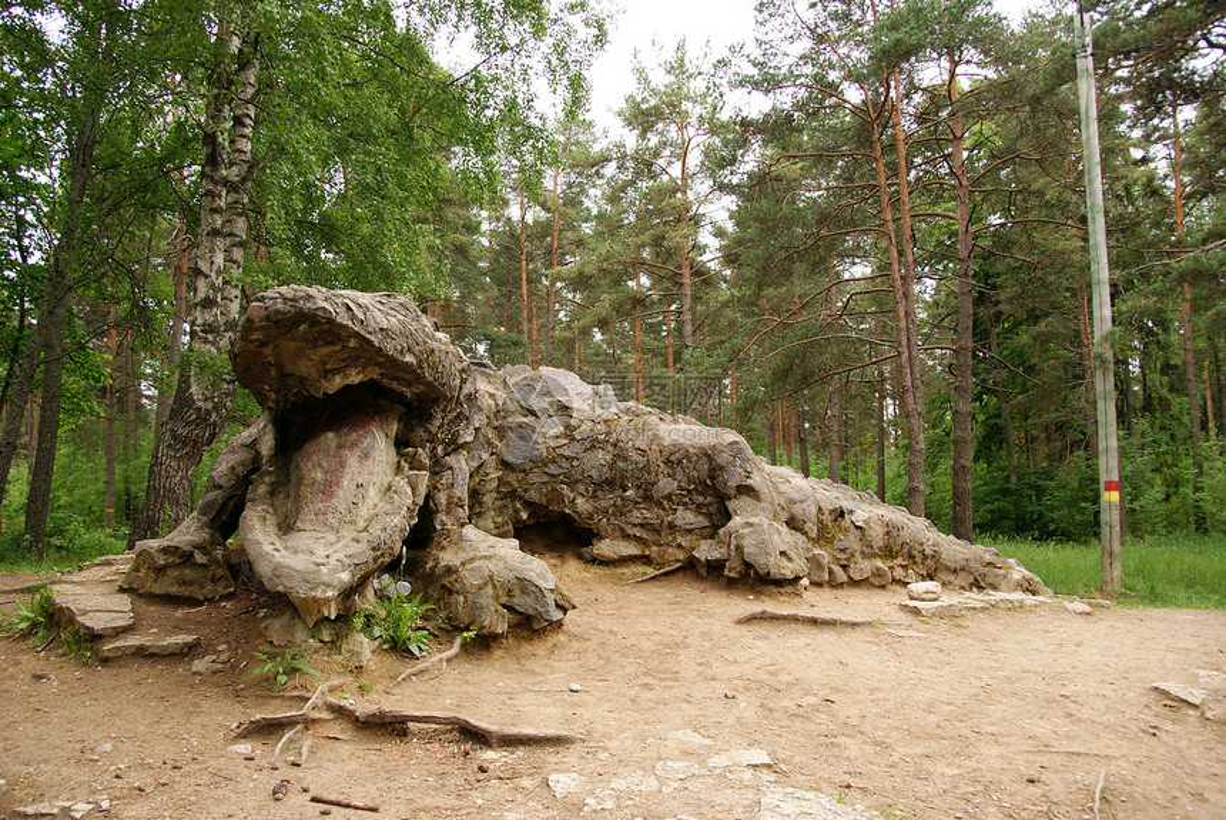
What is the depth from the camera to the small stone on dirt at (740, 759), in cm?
317.5
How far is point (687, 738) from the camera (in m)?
3.52
